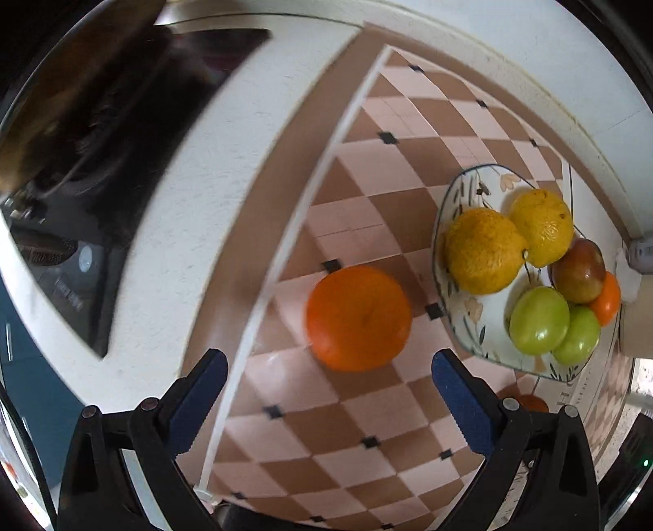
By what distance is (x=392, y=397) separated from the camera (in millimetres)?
172

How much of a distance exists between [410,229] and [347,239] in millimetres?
49

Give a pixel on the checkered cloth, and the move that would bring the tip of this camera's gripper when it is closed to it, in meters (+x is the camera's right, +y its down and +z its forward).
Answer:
(367, 172), offset (0.030, -0.115, 0.046)

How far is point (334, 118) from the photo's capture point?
0.18 metres

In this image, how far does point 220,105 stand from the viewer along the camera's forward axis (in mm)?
174

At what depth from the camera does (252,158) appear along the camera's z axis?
0.569 ft

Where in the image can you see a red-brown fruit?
(578, 270)

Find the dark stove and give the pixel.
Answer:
[82, 172]

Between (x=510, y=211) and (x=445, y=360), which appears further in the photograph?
(x=510, y=211)

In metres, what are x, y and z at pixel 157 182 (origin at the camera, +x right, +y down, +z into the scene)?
(-0.148, -0.082, 0.169)

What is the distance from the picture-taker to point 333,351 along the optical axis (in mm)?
129

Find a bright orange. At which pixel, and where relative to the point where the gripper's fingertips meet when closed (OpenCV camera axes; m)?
[358, 317], offset (0.015, -0.014, -0.005)

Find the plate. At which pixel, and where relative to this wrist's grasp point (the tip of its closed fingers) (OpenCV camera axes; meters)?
(469, 327), offset (0.104, 0.002, 0.030)

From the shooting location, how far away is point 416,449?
0.17 meters

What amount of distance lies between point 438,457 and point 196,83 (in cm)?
43.6

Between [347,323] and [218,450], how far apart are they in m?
0.17

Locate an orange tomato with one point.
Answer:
(609, 299)

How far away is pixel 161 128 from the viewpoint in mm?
167

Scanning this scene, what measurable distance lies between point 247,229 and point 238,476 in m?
0.22

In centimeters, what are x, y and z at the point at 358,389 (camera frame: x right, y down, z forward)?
(2.2, 8.2, 17.1)

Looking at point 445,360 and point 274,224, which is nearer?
point 445,360

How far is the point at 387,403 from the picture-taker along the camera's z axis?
0.563 feet

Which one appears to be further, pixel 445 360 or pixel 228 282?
pixel 228 282
